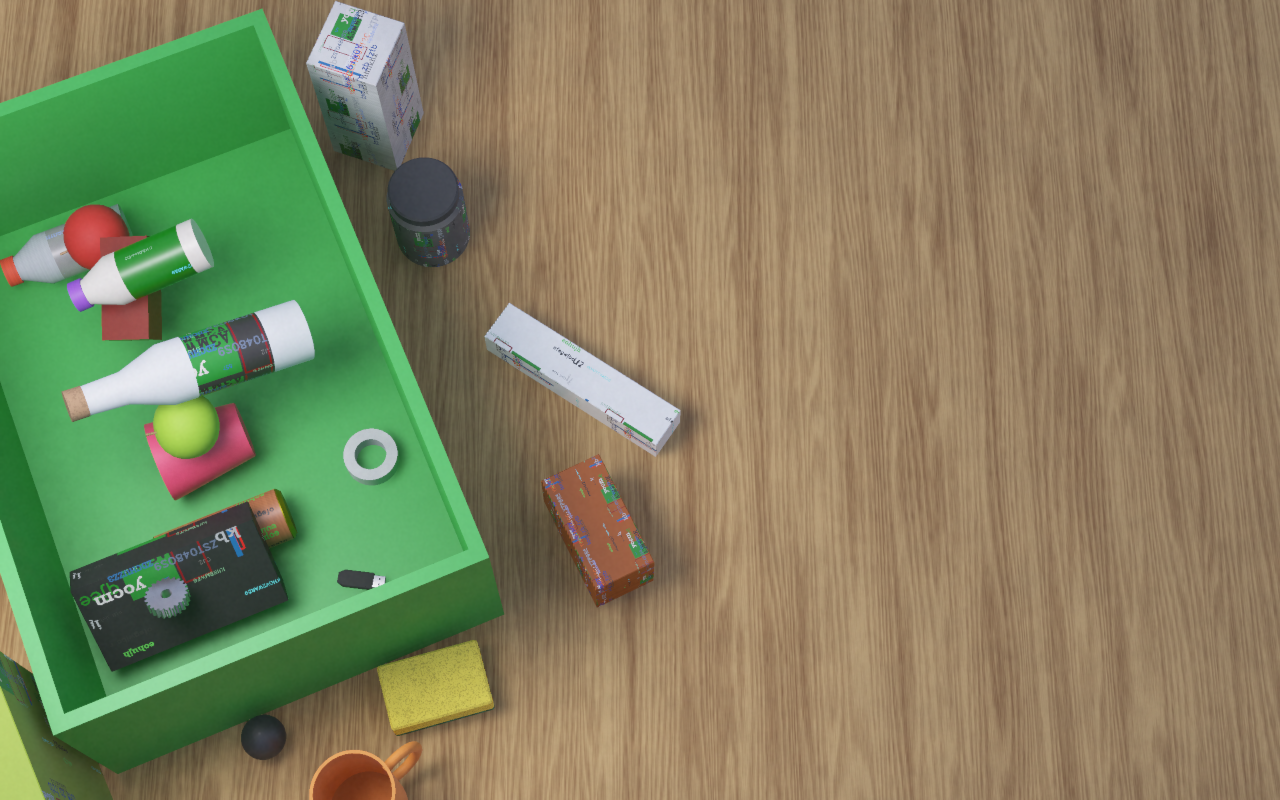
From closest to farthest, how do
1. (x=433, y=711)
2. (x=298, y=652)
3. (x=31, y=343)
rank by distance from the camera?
1. (x=298, y=652)
2. (x=433, y=711)
3. (x=31, y=343)

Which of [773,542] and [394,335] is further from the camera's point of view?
[773,542]

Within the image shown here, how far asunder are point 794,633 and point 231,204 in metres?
0.75

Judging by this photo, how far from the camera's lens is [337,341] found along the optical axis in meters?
2.01

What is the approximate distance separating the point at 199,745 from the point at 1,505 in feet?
1.01

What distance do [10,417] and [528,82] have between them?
0.65 meters

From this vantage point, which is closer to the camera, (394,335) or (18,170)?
(394,335)

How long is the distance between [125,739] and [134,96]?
62.7cm

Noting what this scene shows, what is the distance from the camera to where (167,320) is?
201.4 cm

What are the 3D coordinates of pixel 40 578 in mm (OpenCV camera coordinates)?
(-554, 165, 1792)

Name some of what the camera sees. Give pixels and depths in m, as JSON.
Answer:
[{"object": "box", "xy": [194, 555], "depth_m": 1.835}, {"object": "bottle", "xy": [143, 267], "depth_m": 1.848}]

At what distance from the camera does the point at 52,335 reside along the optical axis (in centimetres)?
200.8

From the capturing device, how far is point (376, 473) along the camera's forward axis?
1940 millimetres

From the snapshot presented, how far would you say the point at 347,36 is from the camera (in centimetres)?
191.3

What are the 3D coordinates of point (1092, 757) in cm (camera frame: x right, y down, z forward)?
(43.7, 34.5, 187.1)

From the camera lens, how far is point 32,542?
182.2 cm

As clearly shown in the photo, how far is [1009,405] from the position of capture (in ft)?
6.53

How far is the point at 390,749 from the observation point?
1871mm
